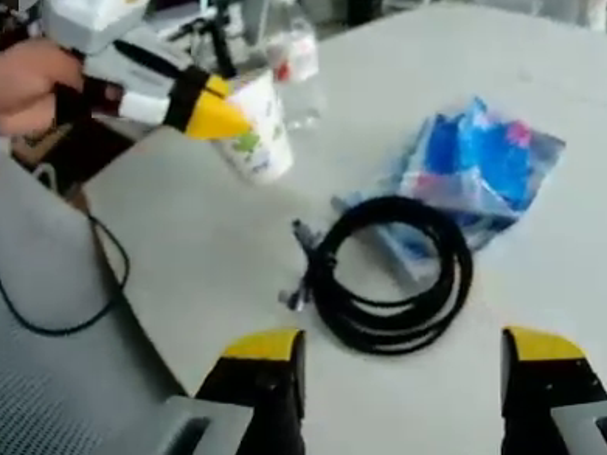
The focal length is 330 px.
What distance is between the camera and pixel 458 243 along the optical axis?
200mm

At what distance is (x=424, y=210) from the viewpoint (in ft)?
0.704

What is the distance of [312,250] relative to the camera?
0.706ft

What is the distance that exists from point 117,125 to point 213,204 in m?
1.502

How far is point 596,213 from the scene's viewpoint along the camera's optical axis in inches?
7.90

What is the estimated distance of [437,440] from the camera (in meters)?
0.144

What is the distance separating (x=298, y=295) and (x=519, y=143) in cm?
23.6

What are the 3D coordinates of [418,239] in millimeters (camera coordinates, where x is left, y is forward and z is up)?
(-81, 225, -10)

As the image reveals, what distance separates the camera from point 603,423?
37mm

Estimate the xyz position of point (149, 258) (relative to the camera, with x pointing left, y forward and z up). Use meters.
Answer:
(0.154, 0.299, -0.034)

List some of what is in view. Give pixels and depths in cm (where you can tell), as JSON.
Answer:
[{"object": "coiled black cable", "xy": [388, 270]}, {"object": "water bottle", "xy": [295, 50]}, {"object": "paper cup", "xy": [256, 129], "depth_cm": 23.9}, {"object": "blue packet", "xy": [477, 171]}]

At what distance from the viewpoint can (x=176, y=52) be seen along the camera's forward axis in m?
0.213

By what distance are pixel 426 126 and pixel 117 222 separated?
0.371 metres

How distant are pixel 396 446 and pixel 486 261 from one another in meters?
0.145

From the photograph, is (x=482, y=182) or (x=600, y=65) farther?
(x=600, y=65)

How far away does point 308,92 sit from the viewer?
36.4 centimetres

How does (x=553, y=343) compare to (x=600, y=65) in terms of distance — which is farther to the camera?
(x=600, y=65)

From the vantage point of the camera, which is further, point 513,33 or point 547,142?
point 513,33
